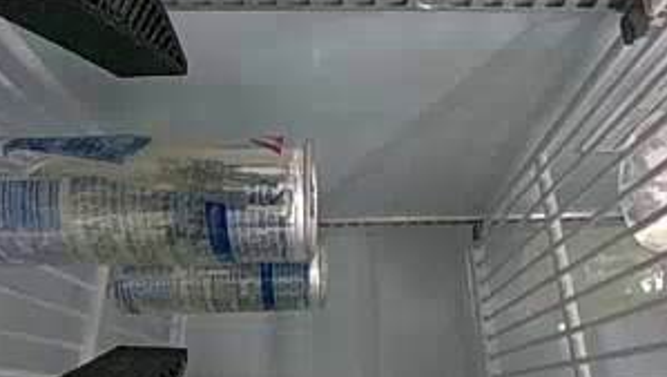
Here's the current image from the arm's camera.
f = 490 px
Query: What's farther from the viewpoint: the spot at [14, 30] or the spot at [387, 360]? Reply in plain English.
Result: The spot at [387, 360], by depth.
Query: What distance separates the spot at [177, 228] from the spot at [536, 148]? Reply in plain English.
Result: It comes to 25.7 centimeters.
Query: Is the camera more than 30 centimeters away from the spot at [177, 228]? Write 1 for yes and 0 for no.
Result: 0
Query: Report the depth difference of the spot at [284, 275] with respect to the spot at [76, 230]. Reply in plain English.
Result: The spot at [284, 275] is 11.4 centimeters farther back.
